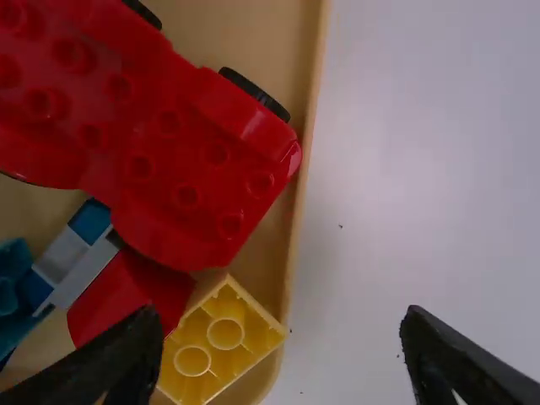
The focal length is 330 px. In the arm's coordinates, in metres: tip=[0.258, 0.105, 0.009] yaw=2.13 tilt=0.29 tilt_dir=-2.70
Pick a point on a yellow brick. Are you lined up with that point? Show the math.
Yellow brick: pixel (221, 338)
Where the gripper would land: (275, 275)
Offset right in the picture ~ -0.019 m
Offset up in the picture ~ -0.015 m
Picture right, in the arm's axes = (cos(yaw), sin(yaw)) = (cos(2.13), sin(2.13)) = (-0.531, 0.848)
Picture up, in the arm's axes = (-sin(yaw), cos(yaw)) = (-0.848, -0.531)
Move = offset right * picture right + offset up * picture up = -0.019 * (-0.531, 0.848) + (-0.015) * (-0.848, -0.531) = (0.023, -0.008) m
New position = tip + move = (0.258, 0.105) + (0.023, -0.008) = (0.281, 0.097) m
Length of the move = sqrt(0.023**2 + (-0.008)**2) = 0.024 m
Lined up (within 0.02 m)? 0.024 >= 0.02, so no
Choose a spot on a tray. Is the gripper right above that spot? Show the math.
Tray: pixel (305, 155)
Where the gripper would land: (275, 275)
Offset right in the picture ~ 0.011 m
Offset up in the picture ~ 0.047 m
Picture right, in the arm's axes = (cos(yaw), sin(yaw)) = (cos(2.13), sin(2.13)) = (-0.531, 0.848)
Picture up, in the arm's axes = (-sin(yaw), cos(yaw)) = (-0.848, -0.531)
Move = offset right * picture right + offset up * picture up = 0.011 * (-0.531, 0.848) + 0.047 * (-0.848, -0.531) = (-0.046, -0.016) m
New position = tip + move = (0.258, 0.105) + (-0.046, -0.016) = (0.212, 0.089) m
Length of the move = sqrt((-0.046)**2 + (-0.016)**2) = 0.049 m
Lined up (within 0.02 m)? 0.049 >= 0.02, so no
